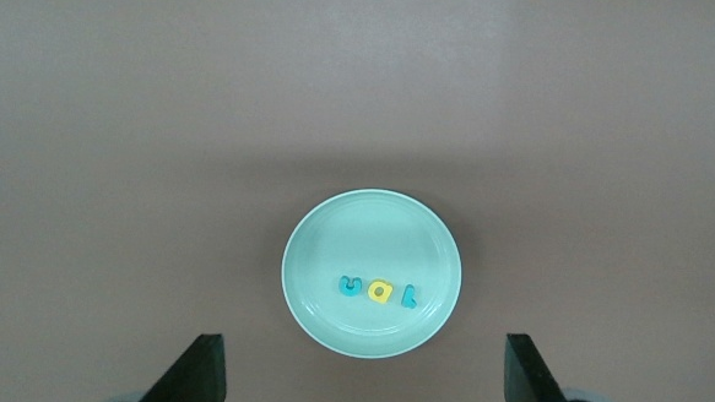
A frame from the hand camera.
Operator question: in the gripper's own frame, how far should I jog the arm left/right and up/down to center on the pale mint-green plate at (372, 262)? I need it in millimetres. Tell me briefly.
Shift 18 mm to the left and 83 mm down.
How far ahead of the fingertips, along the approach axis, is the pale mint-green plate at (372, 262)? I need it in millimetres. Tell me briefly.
373 mm or so.
